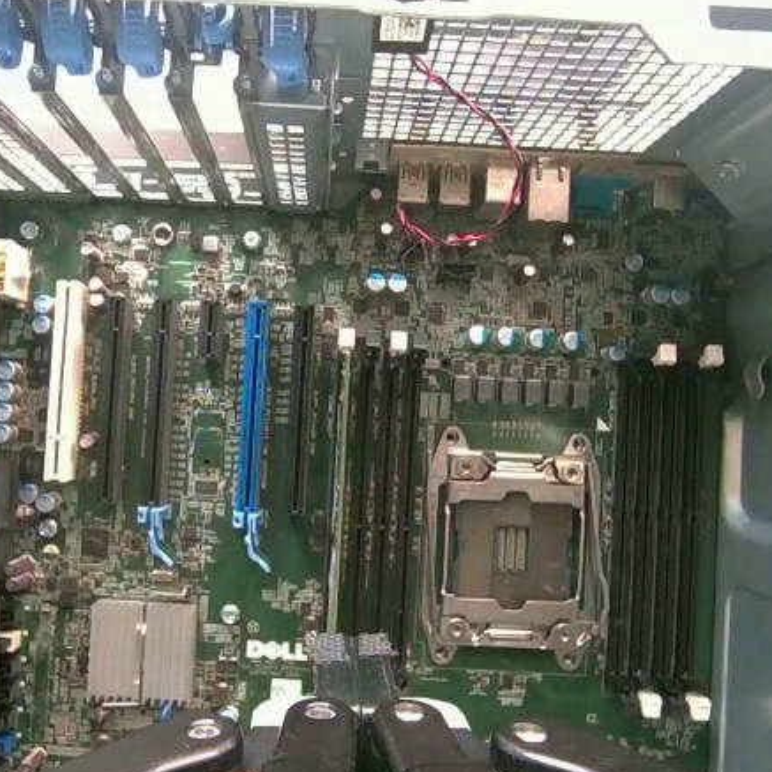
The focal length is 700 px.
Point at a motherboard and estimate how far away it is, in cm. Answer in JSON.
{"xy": [341, 426], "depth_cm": 28.9}
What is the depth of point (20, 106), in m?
0.219
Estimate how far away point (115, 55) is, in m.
0.202
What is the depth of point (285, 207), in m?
0.307
